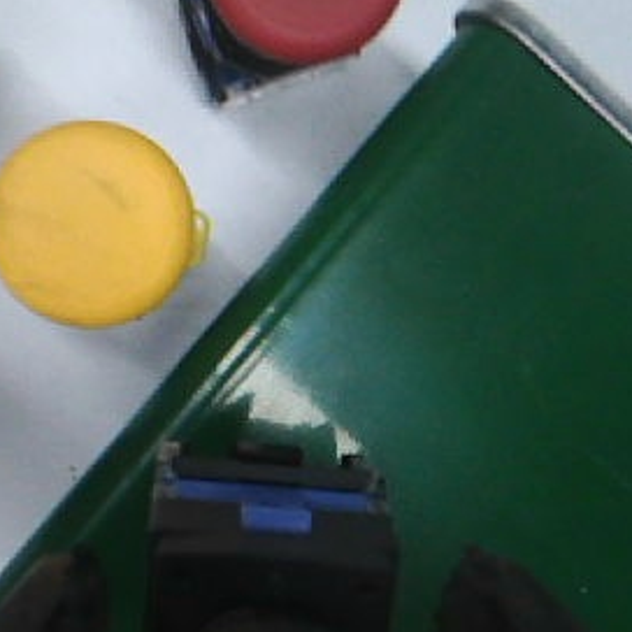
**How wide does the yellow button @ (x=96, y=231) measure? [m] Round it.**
0.04

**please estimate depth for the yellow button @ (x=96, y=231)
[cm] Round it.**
21

